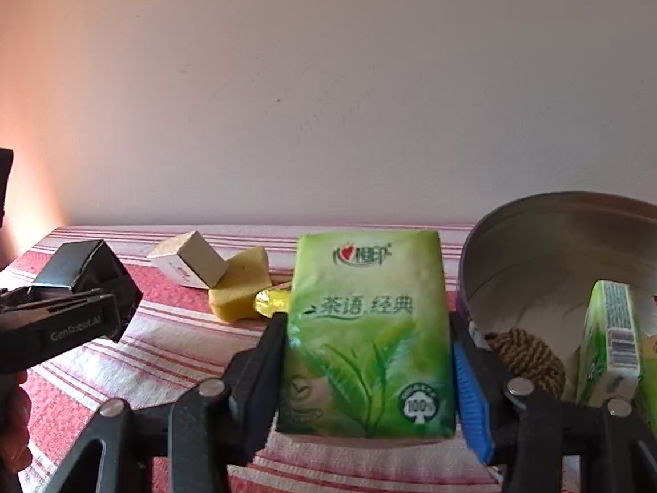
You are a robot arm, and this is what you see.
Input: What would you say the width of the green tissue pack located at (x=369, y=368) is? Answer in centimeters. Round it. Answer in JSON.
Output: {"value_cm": 5}
